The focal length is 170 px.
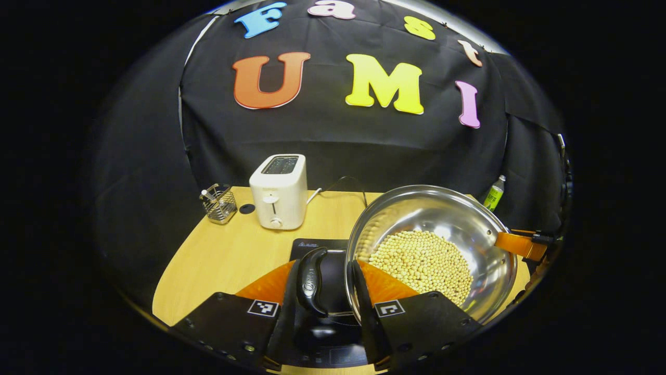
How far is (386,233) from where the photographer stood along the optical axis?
22.4 centimetres

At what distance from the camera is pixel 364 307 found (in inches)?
2.76

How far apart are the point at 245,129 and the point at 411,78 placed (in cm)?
70.8

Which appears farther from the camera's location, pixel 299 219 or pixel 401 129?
pixel 401 129

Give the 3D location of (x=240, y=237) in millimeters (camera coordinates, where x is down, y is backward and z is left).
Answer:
(139, -366, 233)

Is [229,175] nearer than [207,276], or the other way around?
[207,276]

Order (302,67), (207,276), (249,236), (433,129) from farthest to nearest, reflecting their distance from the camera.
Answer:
(433,129) → (302,67) → (249,236) → (207,276)

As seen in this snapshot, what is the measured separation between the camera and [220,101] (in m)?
0.468

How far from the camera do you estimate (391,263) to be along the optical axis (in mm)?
187

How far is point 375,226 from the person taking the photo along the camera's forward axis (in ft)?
0.688

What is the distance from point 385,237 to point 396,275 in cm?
6.7

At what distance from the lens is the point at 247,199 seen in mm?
532

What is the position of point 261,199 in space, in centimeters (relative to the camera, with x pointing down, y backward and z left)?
(2.5, -35.3, 15.7)

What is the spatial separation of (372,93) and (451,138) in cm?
42.3

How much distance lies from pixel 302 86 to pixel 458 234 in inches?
26.47

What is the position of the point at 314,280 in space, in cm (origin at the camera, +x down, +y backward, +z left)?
(8.1, -11.3, 1.3)

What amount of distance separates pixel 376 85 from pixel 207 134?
721 millimetres

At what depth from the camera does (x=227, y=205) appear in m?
0.418

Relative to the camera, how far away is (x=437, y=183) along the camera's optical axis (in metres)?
0.700

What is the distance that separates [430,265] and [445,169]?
0.674 m

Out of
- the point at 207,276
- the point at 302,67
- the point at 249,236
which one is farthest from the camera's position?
the point at 302,67

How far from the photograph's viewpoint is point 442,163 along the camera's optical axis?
649mm

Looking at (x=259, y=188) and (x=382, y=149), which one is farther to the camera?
(x=382, y=149)
